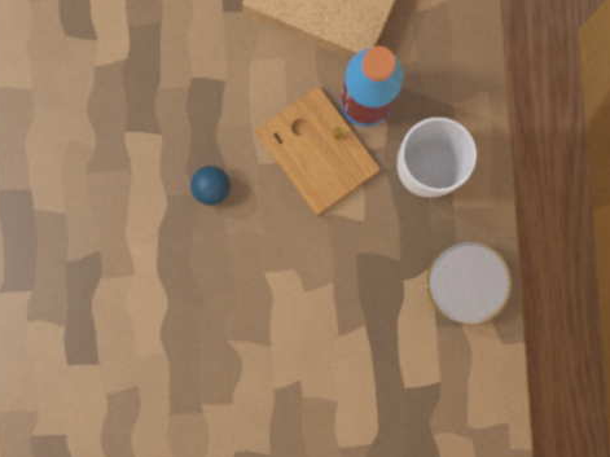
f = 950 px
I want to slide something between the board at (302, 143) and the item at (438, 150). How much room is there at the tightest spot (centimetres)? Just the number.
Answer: 1.9
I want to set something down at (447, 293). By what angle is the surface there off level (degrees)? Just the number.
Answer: 0
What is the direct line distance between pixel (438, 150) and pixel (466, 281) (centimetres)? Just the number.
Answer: 14.8
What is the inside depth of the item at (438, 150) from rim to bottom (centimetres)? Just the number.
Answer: 7.9
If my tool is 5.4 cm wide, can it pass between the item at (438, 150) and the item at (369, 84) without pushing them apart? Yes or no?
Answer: no
